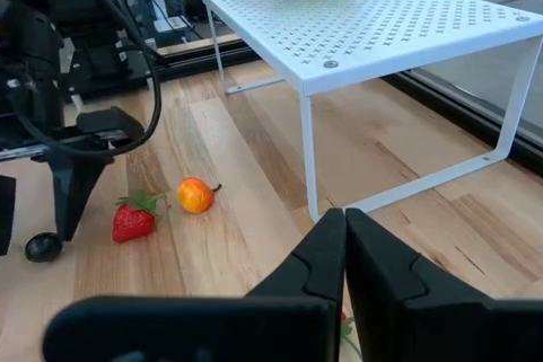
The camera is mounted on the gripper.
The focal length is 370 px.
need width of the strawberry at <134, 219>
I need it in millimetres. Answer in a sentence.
The span of the strawberry at <134, 219> from edge to edge is 32 millimetres.
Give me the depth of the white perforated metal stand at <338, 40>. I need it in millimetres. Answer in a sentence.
The white perforated metal stand at <338, 40> lies at roughly 279 millimetres from the camera.
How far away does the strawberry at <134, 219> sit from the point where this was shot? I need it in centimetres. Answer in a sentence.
Relative to the camera, the strawberry at <134, 219> sits at a depth of 30.2 centimetres.
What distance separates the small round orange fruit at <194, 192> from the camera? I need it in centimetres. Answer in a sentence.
The small round orange fruit at <194, 192> appears at a camera distance of 32.6 centimetres.
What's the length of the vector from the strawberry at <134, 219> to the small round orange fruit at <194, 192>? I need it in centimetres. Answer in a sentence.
Between the strawberry at <134, 219> and the small round orange fruit at <194, 192>, the distance is 5.3 centimetres.
